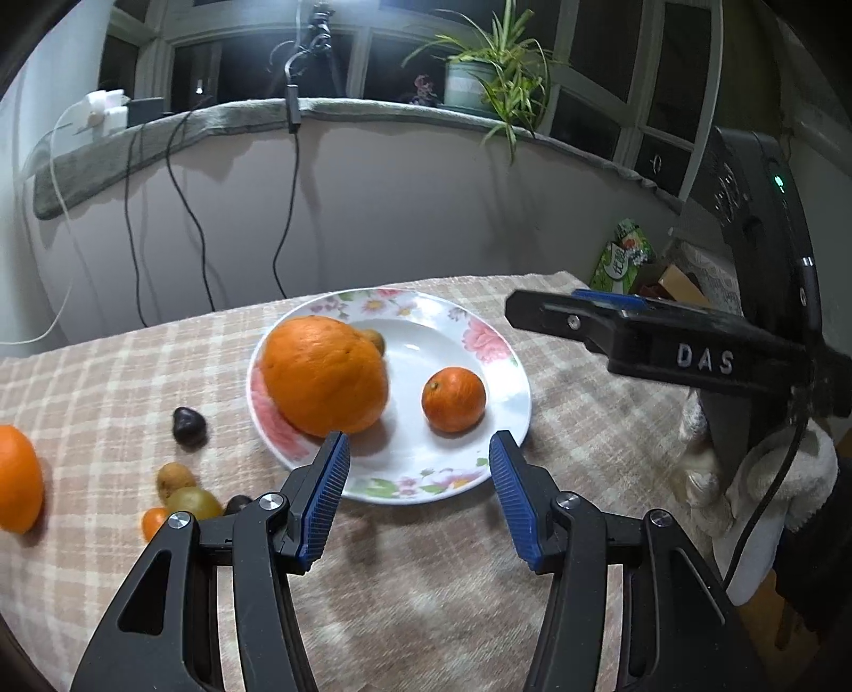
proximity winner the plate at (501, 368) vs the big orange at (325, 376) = The big orange.
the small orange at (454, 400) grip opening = 40 millimeters.
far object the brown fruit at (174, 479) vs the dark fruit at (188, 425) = The dark fruit.
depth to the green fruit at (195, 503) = 116 millimeters.
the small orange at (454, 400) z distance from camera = 191 millimeters.
